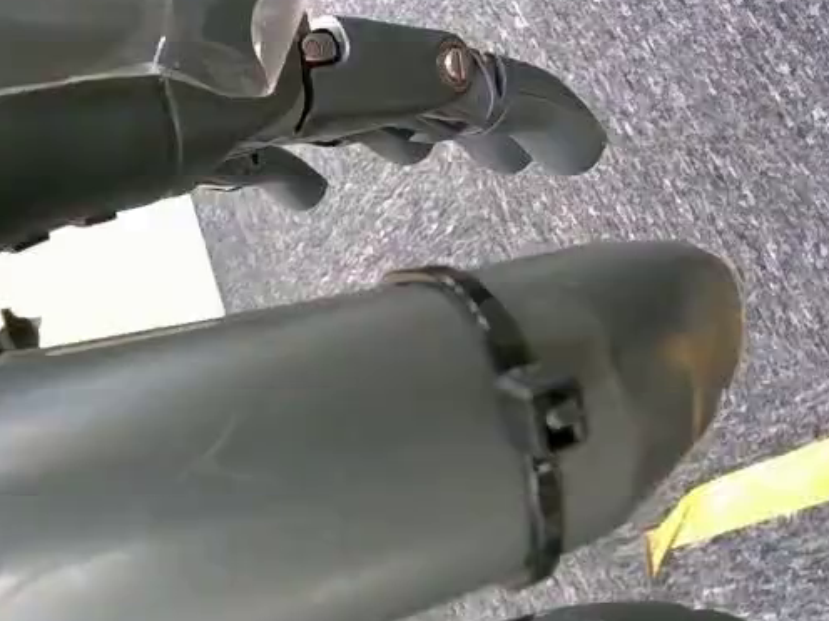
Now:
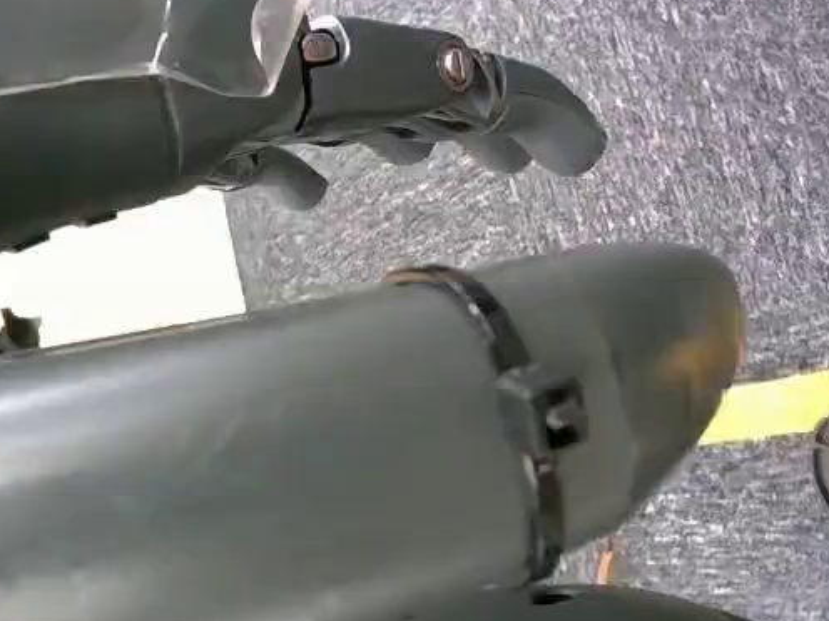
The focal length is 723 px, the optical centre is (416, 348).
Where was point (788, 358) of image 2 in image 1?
[800, 427]
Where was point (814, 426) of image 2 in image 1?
out of view
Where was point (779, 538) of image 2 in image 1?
out of view
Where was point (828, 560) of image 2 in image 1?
out of view
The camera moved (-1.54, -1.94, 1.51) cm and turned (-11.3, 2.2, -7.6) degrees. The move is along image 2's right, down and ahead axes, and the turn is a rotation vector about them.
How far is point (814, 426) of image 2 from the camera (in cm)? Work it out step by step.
Match in image 1: out of view, so can't triangulate
Depth ≈ 54.8 cm
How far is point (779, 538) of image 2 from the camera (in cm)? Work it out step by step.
Match in image 1: out of view, so can't triangulate
Depth ≈ 58.7 cm
